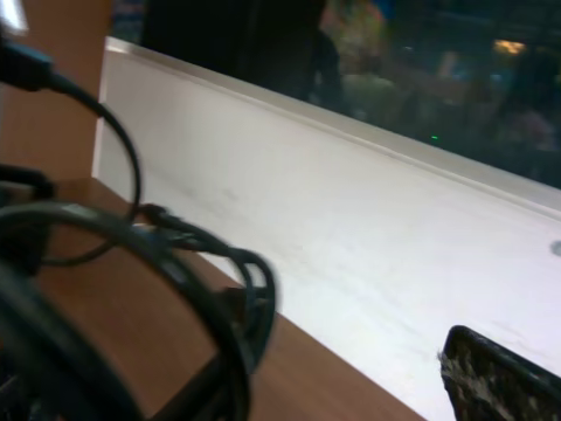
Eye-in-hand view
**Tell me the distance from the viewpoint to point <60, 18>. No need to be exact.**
Around 81 centimeters.

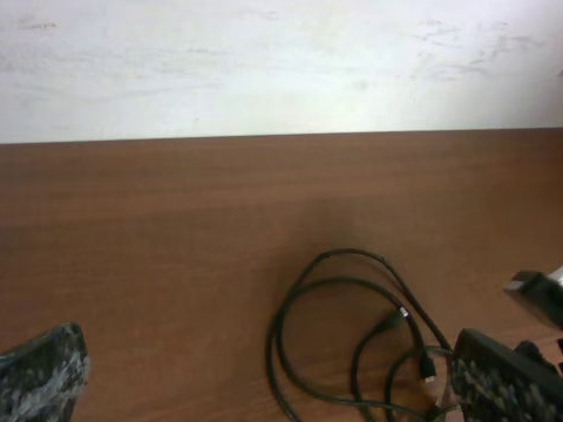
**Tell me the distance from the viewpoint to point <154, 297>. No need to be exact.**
Around 43 centimeters.

